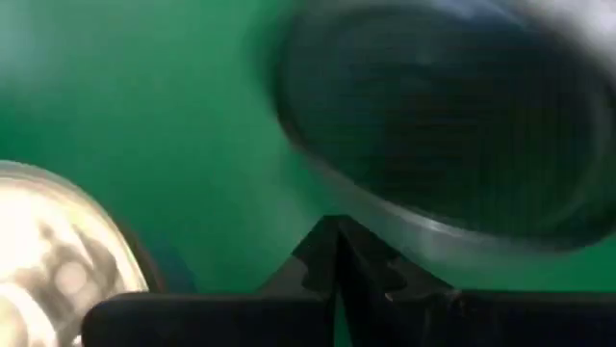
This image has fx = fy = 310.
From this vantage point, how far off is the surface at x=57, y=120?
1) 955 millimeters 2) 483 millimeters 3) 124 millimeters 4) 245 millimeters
3
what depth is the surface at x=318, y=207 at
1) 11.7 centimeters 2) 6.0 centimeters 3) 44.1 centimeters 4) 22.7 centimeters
1
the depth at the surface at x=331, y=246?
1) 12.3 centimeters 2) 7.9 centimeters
2
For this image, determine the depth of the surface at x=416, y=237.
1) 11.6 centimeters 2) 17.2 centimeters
1
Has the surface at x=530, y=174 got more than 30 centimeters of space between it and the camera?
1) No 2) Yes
1
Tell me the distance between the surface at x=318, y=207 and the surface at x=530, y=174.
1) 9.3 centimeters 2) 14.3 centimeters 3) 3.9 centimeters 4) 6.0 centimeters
1
